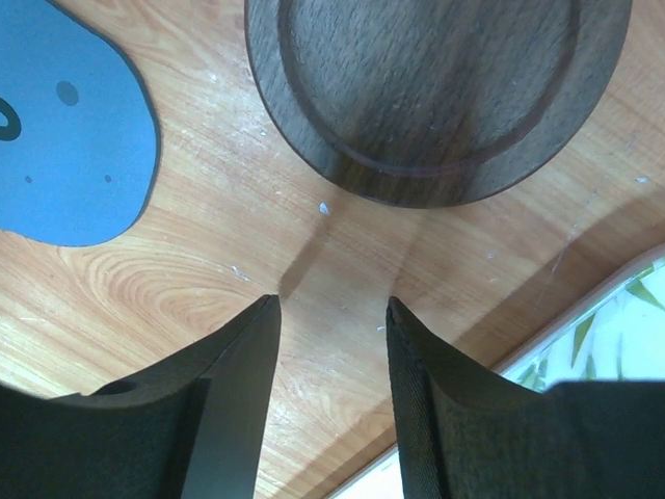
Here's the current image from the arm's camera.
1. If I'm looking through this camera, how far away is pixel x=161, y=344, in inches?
7.0 in.
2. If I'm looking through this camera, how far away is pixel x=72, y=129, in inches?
5.5 in.
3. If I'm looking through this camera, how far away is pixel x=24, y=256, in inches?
6.7 in.
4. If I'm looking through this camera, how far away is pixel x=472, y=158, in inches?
4.6 in.
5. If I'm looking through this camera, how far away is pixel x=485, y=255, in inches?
5.3 in.
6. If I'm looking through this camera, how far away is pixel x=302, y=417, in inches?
7.2 in.
